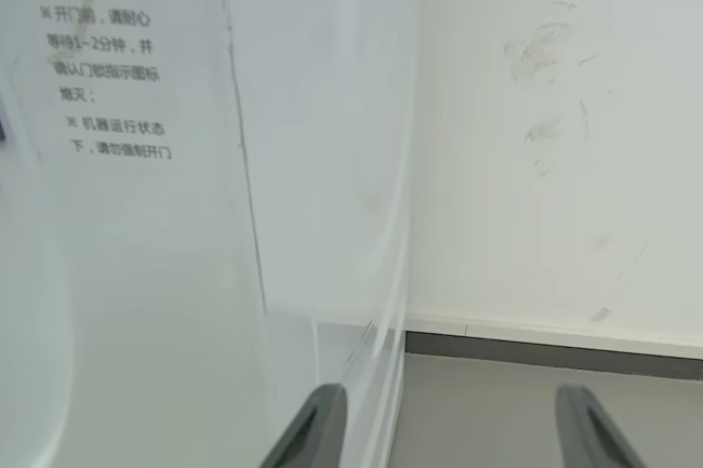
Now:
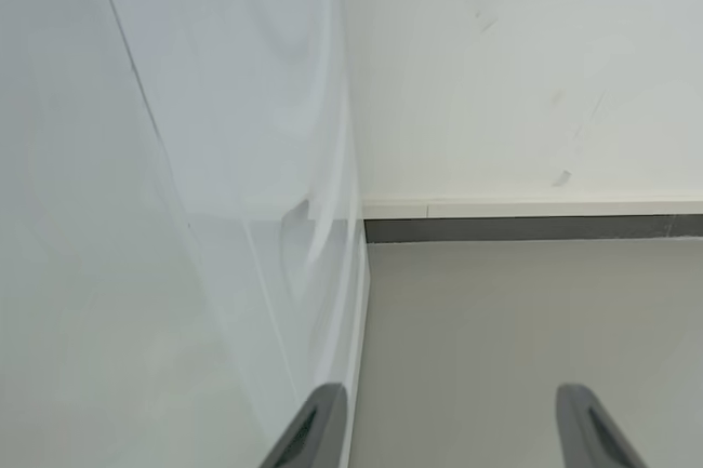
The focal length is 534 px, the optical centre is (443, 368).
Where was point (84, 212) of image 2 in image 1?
[174, 363]
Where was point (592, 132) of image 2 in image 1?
[634, 276]
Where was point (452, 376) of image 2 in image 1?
out of view
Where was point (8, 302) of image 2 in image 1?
[76, 428]
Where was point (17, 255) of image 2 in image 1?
[98, 390]
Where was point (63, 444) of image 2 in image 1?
out of view
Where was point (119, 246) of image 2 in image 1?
[199, 396]
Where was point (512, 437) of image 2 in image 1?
out of view
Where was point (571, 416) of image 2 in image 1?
on the gripper
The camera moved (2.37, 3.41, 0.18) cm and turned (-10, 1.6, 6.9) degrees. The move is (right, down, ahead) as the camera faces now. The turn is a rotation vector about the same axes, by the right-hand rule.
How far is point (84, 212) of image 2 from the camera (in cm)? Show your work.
In image 1: (174, 363)
Lens distortion: small
Without the rotation = (174, 363) rotated by (10, -1.6, -6.9) degrees = (147, 303)
Shift in y = 303 - 212 = 91 px
Pixels from centre = 303 - 368 = -65 px
Depth = (focal length * move down - pixels from centre * move ahead) / shift = (534 * 3.41 - (-65) * 0.18) / 91 = (1820.94 - (-11.7)) / 91 = 1832.64 / 91 = 20.1 cm
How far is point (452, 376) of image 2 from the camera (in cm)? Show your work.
In image 1: out of view, so can't triangulate
Depth ~ 68.4 cm
